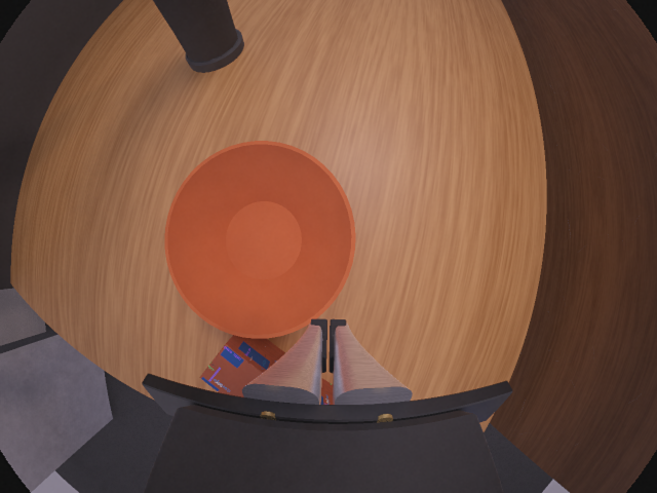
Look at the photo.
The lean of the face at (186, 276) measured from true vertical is 38°.
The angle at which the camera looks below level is 85°.
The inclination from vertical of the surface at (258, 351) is 0°.
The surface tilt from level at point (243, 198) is 45°.
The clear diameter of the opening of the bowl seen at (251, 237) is 17.1 cm.
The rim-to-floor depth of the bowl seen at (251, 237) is 5.0 cm.
